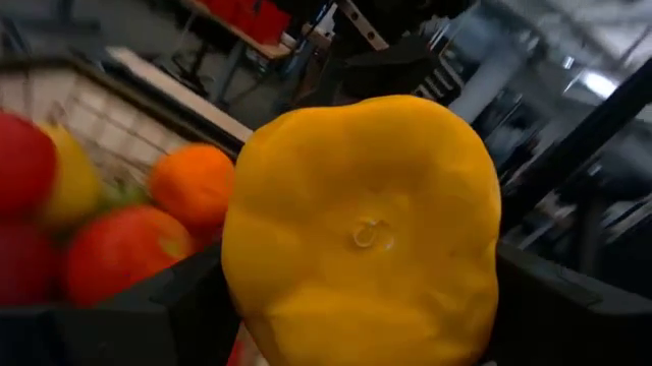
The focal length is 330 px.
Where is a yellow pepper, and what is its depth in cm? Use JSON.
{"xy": [361, 227], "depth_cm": 7.7}
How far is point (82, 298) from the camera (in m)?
0.191
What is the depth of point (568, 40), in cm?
407.5
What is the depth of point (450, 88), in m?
0.253
